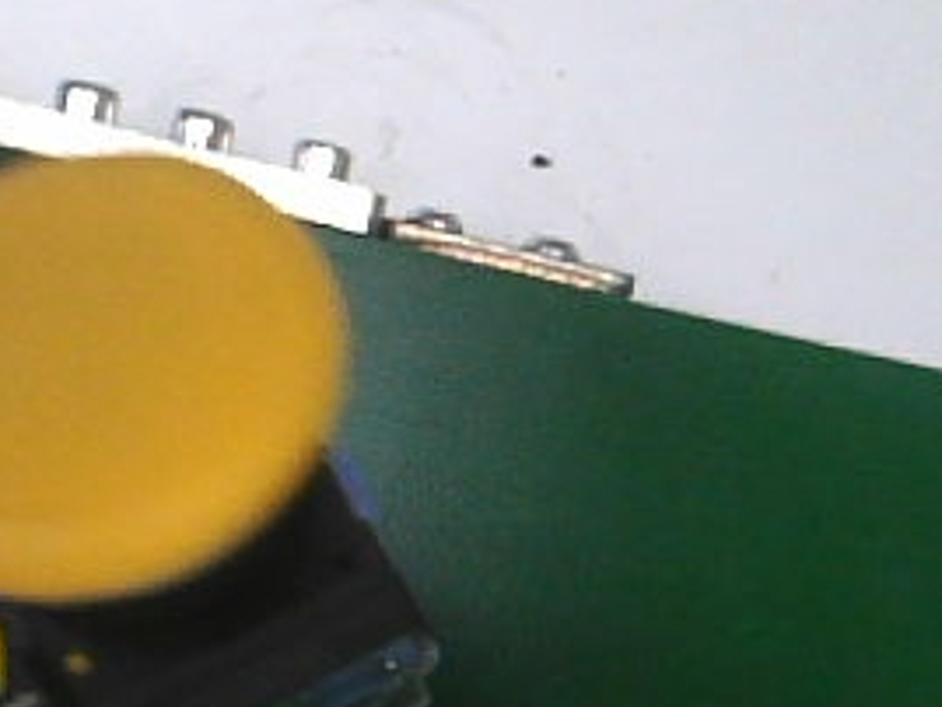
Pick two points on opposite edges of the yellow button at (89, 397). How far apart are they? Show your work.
Actual size ≈ 3.0 cm
Edge pixels: (89, 159), (89, 596)
Size in pixels = 596 - 159 = 437 px
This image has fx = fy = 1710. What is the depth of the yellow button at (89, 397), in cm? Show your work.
Distance = focal length × actual size / size in pixels = 1710 × 3.0 / 437 = 11.7 cm
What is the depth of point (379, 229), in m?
0.203
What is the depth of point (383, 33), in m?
0.262
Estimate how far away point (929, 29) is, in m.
0.280
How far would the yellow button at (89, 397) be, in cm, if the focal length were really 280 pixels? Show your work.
Distance = focal length × actual size / size in pixels = 280 × 3.0 / 437 = 1.9 cm
